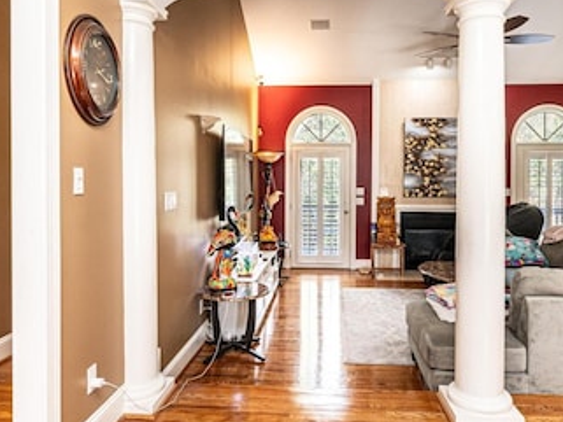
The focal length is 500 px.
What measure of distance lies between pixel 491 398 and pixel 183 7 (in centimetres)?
326

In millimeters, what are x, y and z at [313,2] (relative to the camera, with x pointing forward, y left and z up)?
(5805, -387, 2516)

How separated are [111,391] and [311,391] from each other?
121cm

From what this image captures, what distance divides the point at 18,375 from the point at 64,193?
2.51 ft

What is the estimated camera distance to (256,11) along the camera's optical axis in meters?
6.02

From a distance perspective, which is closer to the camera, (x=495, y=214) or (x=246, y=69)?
(x=495, y=214)

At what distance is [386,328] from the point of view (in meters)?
4.56

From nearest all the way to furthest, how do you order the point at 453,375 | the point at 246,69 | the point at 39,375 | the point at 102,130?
the point at 39,375 < the point at 102,130 < the point at 453,375 < the point at 246,69

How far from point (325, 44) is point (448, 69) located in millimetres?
1886

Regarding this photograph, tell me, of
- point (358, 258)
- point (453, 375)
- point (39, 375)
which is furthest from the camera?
point (358, 258)

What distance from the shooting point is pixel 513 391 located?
10.1ft

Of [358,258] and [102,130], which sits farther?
[358,258]

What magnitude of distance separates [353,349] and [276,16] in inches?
165

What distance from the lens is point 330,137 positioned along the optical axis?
7.72 m

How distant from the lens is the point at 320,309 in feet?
17.3

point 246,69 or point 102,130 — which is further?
point 246,69

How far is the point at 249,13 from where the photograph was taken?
19.8ft

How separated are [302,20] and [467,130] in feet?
13.4

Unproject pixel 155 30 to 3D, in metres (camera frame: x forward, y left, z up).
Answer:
(3.04, 0.78, 1.13)

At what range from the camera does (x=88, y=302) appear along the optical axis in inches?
95.5

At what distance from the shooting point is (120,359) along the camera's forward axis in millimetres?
2813

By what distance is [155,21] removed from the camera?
120 inches

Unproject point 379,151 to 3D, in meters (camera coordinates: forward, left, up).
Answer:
(7.61, -1.54, 0.94)
